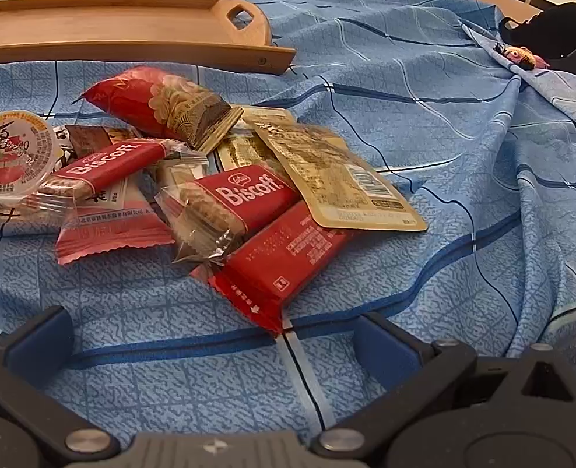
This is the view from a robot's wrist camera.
[request] Pixel (352, 178) vs pixel (448, 255): is the first one farther from the camera? Return a boolean.
[reply] true
[request] Need depth of pixel (214, 365) from the camera. (Unit: mm)
[reply] ~138 mm
[request] Camera-to-pixel (159, 426) range? (Unit: mm)
[reply] ~118 mm
[request] Is pixel (383, 228) further away from the camera than pixel (468, 347)? Return a boolean.
[reply] true
[request] Can you tell how far pixel (229, 201) is from the camera? (Unit: mm)
[reply] ~179 mm
